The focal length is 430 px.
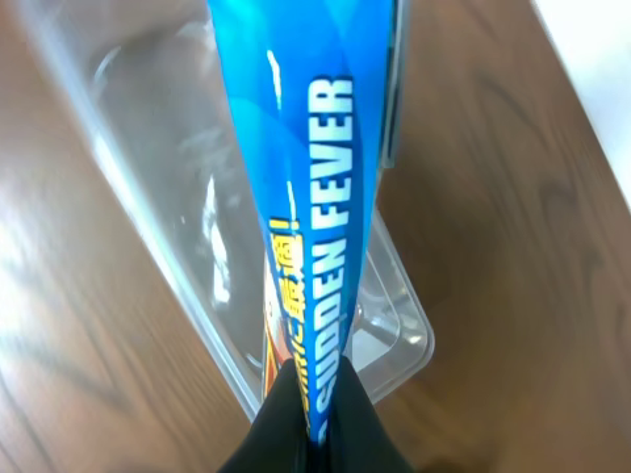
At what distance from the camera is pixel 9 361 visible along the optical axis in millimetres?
309

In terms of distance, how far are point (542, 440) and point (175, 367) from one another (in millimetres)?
384

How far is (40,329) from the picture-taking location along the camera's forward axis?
31.5 centimetres

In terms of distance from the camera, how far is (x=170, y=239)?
342mm

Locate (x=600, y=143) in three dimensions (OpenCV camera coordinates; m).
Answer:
(0.303, -0.099, 0.448)

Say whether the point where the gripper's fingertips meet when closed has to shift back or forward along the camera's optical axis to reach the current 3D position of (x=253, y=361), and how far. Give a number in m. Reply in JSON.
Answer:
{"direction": "forward", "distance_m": 0.265}

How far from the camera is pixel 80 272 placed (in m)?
0.32

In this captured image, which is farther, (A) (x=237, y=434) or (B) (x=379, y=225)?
(B) (x=379, y=225)

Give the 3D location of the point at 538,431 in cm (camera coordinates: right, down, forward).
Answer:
(23.5, 20.6, 44.6)

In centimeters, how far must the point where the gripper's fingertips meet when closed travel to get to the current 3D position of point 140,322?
27.9

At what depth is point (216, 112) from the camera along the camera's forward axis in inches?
13.90

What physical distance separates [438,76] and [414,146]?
0.07 m

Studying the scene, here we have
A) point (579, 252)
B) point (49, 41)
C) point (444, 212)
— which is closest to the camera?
point (49, 41)

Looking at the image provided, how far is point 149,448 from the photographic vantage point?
33.6cm

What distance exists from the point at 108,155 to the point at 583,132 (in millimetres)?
477

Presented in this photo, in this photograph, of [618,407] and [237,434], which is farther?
[618,407]

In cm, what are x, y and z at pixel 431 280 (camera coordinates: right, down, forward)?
(11.2, 4.2, 41.0)

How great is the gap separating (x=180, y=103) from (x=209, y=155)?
48 millimetres

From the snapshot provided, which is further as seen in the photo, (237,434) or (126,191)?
(237,434)

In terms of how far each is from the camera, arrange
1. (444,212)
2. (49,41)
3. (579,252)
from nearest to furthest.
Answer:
(49,41) → (444,212) → (579,252)

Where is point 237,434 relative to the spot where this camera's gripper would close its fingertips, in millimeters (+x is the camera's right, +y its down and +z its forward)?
(-66, 131, 261)

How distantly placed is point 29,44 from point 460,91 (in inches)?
14.67

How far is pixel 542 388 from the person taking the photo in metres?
0.45

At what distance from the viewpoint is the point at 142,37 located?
337mm

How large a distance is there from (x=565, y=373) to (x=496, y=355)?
3.73 inches

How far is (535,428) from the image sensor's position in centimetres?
44.4

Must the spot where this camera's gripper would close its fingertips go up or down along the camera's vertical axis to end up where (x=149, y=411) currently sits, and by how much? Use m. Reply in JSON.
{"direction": "down", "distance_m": 0.104}
